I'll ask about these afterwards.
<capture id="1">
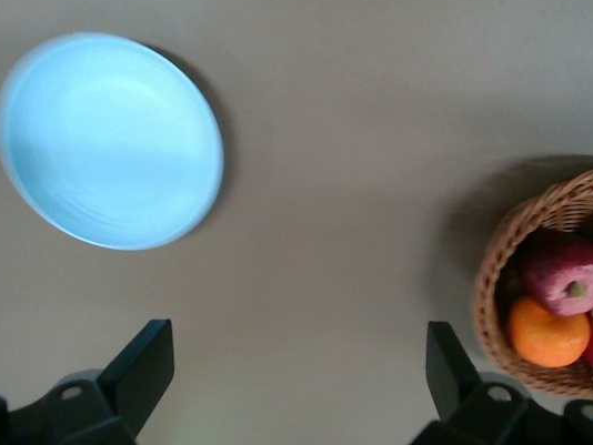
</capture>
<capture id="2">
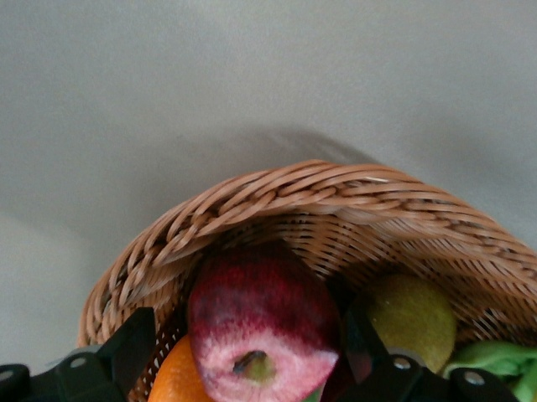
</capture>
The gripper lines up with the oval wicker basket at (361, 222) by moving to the right.
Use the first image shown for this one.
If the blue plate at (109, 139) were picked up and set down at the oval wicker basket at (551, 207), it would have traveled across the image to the right.
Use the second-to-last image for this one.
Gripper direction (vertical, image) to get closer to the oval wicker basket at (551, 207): up.
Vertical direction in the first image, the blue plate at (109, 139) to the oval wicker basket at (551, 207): down.
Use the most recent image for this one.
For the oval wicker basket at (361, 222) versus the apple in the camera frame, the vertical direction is up.
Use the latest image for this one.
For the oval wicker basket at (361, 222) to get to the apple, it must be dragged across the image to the left.
